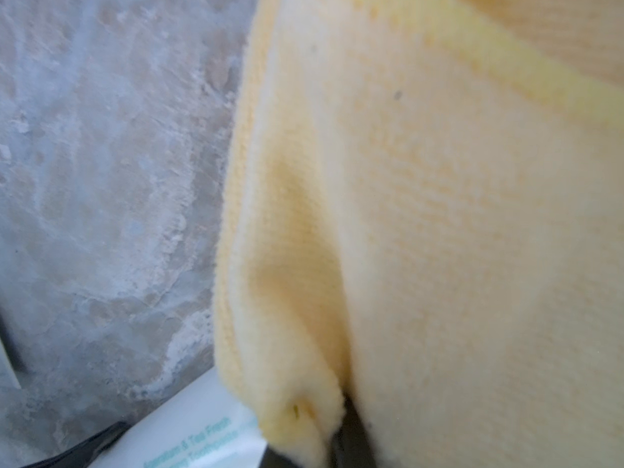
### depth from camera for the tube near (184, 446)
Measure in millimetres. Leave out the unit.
118

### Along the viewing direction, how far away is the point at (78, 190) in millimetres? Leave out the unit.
126

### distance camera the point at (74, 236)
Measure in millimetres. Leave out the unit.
135

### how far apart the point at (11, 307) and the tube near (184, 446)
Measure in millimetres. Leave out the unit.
115

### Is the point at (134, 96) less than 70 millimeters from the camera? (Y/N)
N

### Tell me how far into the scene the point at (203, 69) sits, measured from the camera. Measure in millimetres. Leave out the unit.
94

